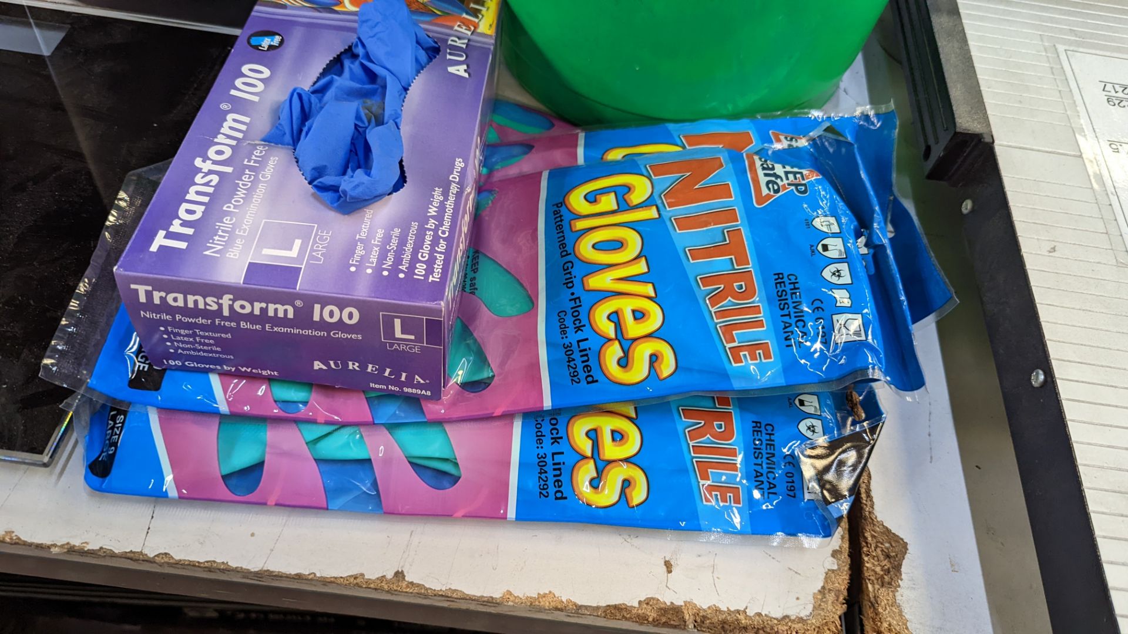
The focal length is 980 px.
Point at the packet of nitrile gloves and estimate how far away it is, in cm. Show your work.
Pixel: (588, 389)
Edge pixels: (91, 384), (926, 254)
Span in the image = √((926 − 91)² + (384 − 254)²) = 845 px
Physical span ≈ 31.1 cm
Depth = focal length × physical span / span in the image = 980 × 31.1 / 845 = 36.1 cm
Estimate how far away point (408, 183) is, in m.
0.341
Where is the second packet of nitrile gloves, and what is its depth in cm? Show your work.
Pixel: (470, 354)
Edge pixels: (98, 388), (903, 232)
Span in the image = √((903 − 98)² + (388 − 232)²) = 820 px
Physical span ≈ 29.9 cm
Depth = focal length × physical span / span in the image = 980 × 29.9 / 820 = 35.7 cm
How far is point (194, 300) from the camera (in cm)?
31.5
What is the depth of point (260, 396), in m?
0.353
